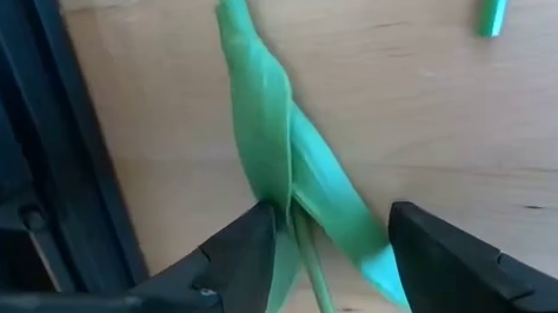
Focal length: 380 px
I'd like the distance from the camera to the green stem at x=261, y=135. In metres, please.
0.102 m

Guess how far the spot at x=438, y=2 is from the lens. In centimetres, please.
7.9 cm

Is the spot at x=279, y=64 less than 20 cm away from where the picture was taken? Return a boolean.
true

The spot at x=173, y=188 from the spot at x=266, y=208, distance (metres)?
0.044 m

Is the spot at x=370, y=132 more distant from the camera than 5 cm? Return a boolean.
true

